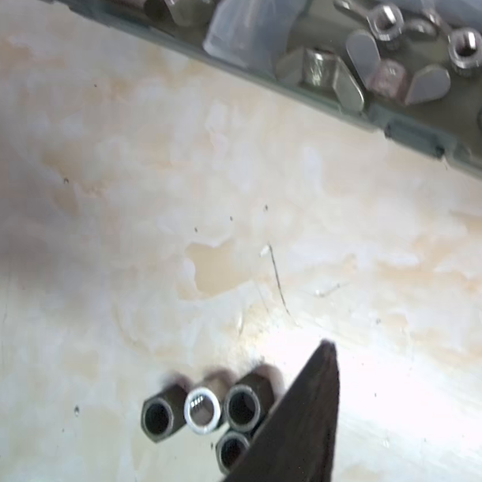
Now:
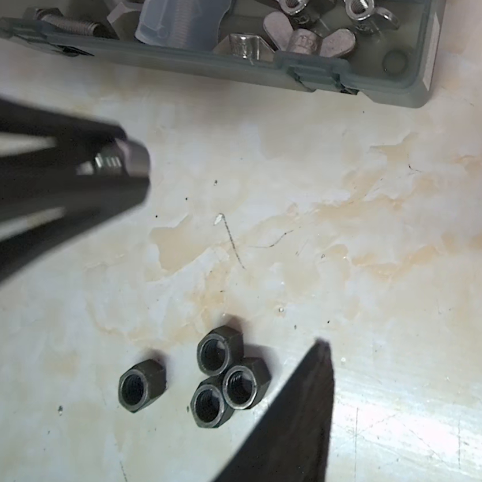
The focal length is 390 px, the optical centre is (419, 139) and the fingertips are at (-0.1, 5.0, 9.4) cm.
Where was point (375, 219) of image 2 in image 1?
[443, 296]
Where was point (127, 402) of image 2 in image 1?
[149, 430]
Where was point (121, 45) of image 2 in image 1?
[181, 43]
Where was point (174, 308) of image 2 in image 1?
[206, 336]
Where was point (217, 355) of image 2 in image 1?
[246, 405]
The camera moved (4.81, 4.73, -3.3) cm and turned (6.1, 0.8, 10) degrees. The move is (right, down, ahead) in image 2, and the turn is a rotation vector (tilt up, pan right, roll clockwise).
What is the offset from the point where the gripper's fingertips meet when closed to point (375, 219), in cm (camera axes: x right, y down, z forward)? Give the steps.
Same point in image 1: (443, 296)
Lens distortion: small
Corrected for the turn = (443, 296) rotated by (-6.1, -0.8, -10) degrees = (471, 340)
Shift in y = 340 - 219 = 121 px
Pixels from centre = 340 - 139 = 201 px
Depth = (focal length * move down - pixels from centre * move ahead) / shift = (390 * 4.73 - 201 * (-3.3)) / 121 = (1844.7 - (-663.3)) / 121 = 2508 / 121 = 20.7 cm
Right of the camera: about -2.3 cm
Down from the camera: about 4.0 cm
Offset = (right, down, depth) - fingertips = (-2.3, 4.0, 20.7) - (-0.1, 5.0, 9.4) = (-2.2, -1.0, 11.3) cm
Between the fingers? no
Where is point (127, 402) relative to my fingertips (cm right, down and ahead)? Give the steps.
Same point in image 1: (149, 430)
Lens distortion: small
Corrected for the turn = (149, 430) rotated by (-6.1, -0.8, -10) degrees = (178, 554)
Shift in y = 554 - 402 = 152 px
Pixels from centre = 554 - 139 = 415 px
Depth = (focal length * move down - pixels from centre * move ahead) / shift = (390 * 4.73 - 415 * (-3.3)) / 152 = (1844.7 - (-1369.5)) / 152 = 3214.2 / 152 = 21.1 cm
Right of the camera: about -15.8 cm
Down from the camera: about 13.4 cm
Offset = (right, down, depth) - fingertips = (-15.8, 13.4, 21.1) - (-0.1, 5.0, 9.4) = (-15.7, 8.4, 11.7) cm
Between the fingers? no
